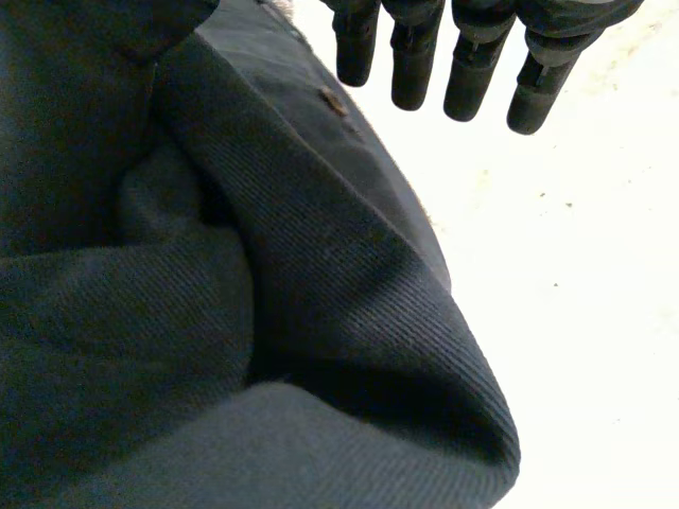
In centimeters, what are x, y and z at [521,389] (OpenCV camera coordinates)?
(27.8, 20.8, 62.3)

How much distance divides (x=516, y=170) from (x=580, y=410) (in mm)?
361

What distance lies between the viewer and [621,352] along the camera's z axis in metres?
0.564

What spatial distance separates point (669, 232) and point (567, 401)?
26.7cm

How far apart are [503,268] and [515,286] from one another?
3.2cm

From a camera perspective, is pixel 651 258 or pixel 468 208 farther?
pixel 468 208

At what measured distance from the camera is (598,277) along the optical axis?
0.581 m

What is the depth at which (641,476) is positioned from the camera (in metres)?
0.546

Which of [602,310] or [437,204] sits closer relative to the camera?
[602,310]

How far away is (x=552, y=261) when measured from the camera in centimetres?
61.1

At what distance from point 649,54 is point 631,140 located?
117 millimetres

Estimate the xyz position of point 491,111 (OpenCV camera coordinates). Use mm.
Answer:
(248, -222, 662)

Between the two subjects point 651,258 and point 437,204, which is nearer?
point 651,258

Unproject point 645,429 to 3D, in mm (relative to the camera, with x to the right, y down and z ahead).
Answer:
(410, 237, 548)

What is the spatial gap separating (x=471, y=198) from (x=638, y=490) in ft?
1.499

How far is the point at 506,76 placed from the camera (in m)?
0.653

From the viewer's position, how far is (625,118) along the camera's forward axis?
57.4 centimetres

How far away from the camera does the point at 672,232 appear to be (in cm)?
54.3

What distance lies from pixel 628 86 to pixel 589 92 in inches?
1.84

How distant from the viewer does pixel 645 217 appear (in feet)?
1.829

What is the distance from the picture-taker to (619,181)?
574mm
